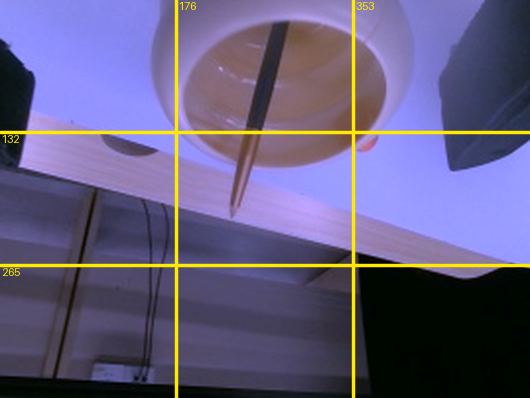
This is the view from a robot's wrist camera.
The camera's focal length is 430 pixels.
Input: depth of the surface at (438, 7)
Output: 237 millimetres
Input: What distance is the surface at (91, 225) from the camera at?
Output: 1470 millimetres
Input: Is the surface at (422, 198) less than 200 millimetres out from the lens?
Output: no
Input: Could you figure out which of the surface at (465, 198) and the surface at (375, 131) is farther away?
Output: the surface at (465, 198)
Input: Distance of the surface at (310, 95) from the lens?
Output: 212 millimetres
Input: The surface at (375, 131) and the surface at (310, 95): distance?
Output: 47 millimetres
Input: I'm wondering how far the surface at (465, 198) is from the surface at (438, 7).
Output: 227 millimetres
